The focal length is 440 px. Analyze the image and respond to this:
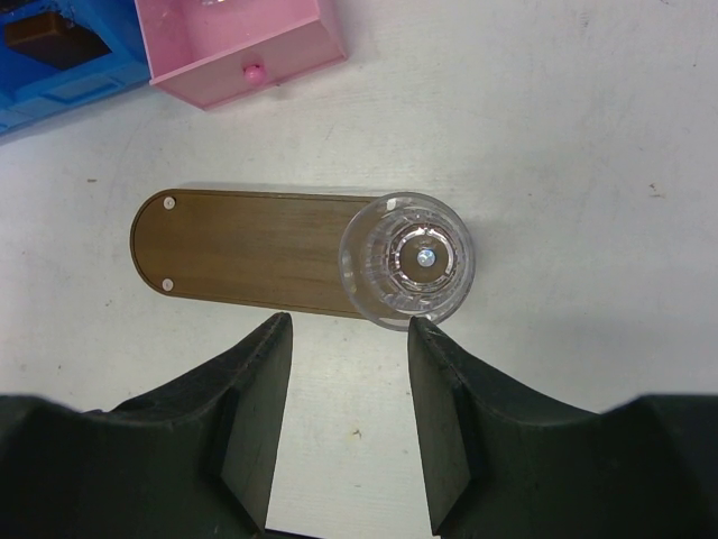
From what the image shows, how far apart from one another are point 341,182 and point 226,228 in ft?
0.363

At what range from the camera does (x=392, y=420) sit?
1.280 feet

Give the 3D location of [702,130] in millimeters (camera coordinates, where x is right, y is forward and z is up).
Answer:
(253, 320, 100)

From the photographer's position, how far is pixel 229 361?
0.099m

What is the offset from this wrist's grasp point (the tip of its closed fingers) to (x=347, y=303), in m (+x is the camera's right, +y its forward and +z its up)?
(-0.005, 0.219, -0.011)

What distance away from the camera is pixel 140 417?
63mm

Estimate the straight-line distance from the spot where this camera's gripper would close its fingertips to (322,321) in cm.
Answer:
25.7

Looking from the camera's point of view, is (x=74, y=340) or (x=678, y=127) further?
(x=74, y=340)

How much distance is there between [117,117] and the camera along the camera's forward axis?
450mm

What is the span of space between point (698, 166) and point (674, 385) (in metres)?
0.164

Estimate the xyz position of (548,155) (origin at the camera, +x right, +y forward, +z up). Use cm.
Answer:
(15.1, 34.8, 8.9)

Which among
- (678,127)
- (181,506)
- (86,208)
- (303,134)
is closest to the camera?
(181,506)

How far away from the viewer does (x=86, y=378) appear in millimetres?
476

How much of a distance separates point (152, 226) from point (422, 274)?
0.841ft

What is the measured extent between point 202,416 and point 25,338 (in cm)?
56.1

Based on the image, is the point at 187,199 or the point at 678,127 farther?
the point at 187,199

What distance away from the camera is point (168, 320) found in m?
0.445

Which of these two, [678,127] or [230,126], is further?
[230,126]

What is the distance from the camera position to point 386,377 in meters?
0.390

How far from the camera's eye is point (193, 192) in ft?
1.312

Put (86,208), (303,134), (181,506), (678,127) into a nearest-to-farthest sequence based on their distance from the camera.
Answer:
(181,506)
(678,127)
(303,134)
(86,208)

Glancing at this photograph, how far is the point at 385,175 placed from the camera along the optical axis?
1.252ft

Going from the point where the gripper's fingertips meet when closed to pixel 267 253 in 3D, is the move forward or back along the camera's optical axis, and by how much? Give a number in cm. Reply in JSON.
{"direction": "forward", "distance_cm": 23.5}

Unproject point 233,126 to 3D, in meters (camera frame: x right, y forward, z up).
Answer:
(-0.116, 0.417, 0.134)

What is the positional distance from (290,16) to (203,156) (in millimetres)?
151

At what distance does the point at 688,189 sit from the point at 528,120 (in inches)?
4.97

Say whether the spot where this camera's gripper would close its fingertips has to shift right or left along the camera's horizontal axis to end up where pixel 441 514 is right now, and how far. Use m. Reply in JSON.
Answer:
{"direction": "right", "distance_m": 0.021}
